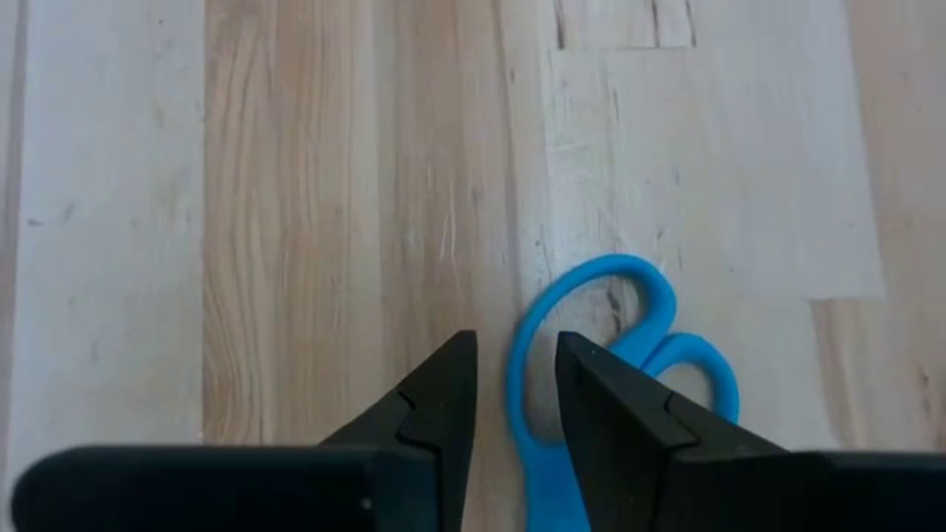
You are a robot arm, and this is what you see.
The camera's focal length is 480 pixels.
1. For this frame, decide whether the end effector is aligned with the blue handle seen at column 652, row 349 to within 20 millimetres. Write 1 for yes and 0 for no.
0
2. What advance is still needed to bring the fingertips level with the blue handle seen at column 652, row 349 in mm? Answer in a sentence.
The forward offset of the blue handle seen at column 652, row 349 from the gripper's fingertips along the approach axis is 6 millimetres.
